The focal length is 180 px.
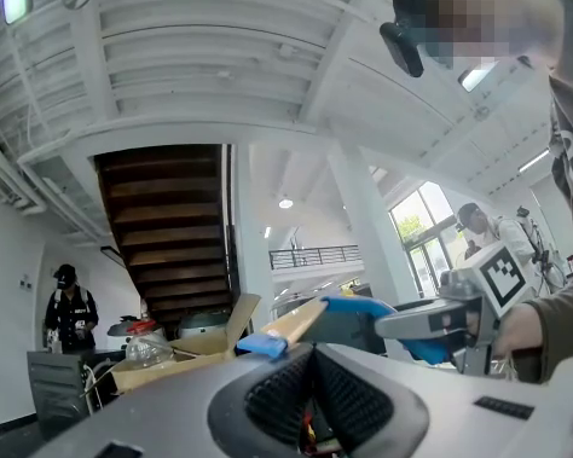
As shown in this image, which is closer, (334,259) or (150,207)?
(150,207)

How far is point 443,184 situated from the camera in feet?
8.07

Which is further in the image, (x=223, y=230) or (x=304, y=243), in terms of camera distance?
(x=304, y=243)

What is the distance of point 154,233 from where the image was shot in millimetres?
1953

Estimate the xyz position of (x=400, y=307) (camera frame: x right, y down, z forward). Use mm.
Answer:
(161, 109, 212)

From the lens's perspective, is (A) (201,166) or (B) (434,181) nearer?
(A) (201,166)

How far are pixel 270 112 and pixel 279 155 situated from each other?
1.21 metres

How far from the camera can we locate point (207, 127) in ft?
4.60

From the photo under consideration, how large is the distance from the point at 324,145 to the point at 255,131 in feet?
2.21

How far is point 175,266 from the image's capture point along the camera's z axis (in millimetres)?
2281

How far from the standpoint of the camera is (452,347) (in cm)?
12.7

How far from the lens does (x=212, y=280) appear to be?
2525 millimetres

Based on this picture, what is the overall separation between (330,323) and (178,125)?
1887mm

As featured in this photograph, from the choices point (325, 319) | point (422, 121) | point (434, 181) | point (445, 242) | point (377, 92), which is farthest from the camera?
point (445, 242)

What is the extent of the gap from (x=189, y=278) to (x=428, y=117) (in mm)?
3727

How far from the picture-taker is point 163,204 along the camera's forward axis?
74.53 inches

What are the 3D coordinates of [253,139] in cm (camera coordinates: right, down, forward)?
(-30.5, -80.5, 159.5)

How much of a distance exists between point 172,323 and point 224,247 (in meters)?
1.69

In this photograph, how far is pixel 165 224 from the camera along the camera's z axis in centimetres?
196.3

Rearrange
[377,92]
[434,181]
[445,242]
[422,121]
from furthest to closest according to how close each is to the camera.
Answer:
[445,242] → [434,181] → [422,121] → [377,92]

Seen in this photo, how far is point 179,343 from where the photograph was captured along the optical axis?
91.8 cm

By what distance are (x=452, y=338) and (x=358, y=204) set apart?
134.7cm

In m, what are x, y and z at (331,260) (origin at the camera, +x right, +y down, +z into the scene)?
(1.157, 0.796, 4.510)
